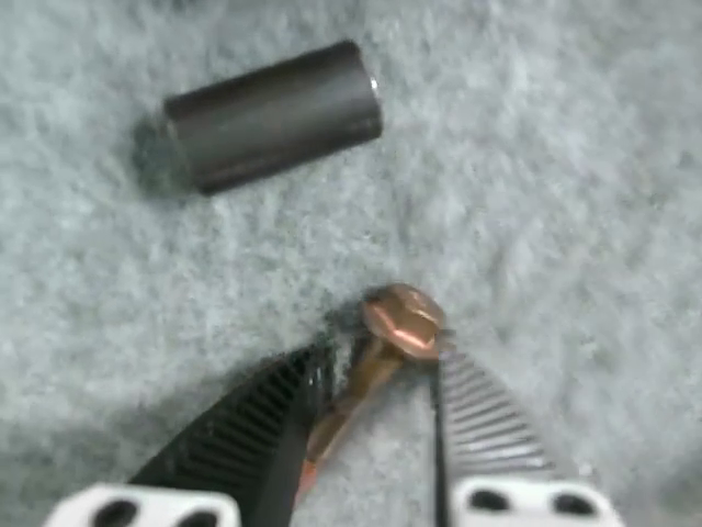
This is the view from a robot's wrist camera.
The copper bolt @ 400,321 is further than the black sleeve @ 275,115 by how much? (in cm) Roughly 2.0 centimeters.
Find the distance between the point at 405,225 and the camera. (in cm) It's 10.2 centimeters away.
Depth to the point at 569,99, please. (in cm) Roughly 9.6 centimeters from the viewpoint.
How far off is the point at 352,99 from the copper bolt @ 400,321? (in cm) The distance is about 4.7 centimeters.
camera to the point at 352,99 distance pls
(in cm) Approximately 8.8 centimeters.
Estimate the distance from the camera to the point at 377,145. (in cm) Maybe 9.3 centimeters.
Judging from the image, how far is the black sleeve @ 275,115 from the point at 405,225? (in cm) About 3.4 centimeters apart.
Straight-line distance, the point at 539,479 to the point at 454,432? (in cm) That's roughly 1.5 centimeters.
